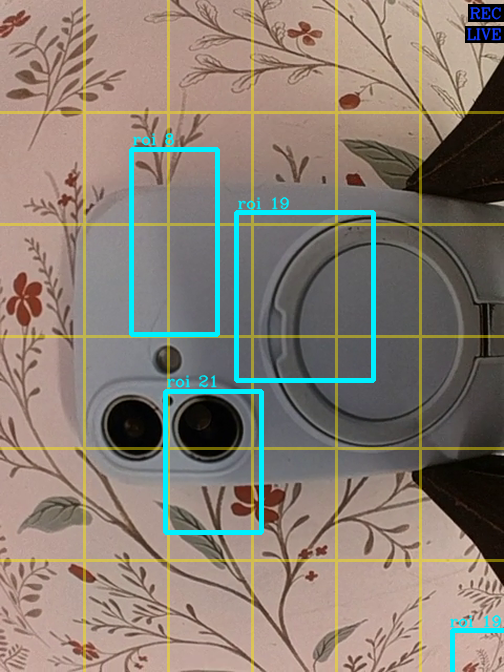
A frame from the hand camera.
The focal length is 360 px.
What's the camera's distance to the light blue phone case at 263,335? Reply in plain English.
The camera sees the light blue phone case at 263,335 at a depth of 79mm.
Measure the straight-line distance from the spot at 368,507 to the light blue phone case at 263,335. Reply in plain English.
The Euclidean distance from the spot at 368,507 to the light blue phone case at 263,335 measures 64mm.
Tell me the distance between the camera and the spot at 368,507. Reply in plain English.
In camera coordinates, the spot at 368,507 has a depth of 96mm.
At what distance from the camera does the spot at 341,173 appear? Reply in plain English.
By my estimate, the spot at 341,173 is 94mm from the camera.
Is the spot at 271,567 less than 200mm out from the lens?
yes
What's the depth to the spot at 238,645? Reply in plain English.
The spot at 238,645 is at a depth of 96mm.
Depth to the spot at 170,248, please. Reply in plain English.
The estimated depth of the spot at 170,248 from the camera is 79mm.
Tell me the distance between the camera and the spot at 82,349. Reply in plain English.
The range from the camera to the spot at 82,349 is 79mm.
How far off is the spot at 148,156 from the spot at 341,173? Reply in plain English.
As the crow flies, the spot at 341,173 to the spot at 148,156 is 56mm.
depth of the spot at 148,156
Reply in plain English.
The photo places the spot at 148,156 at a depth of 92mm.
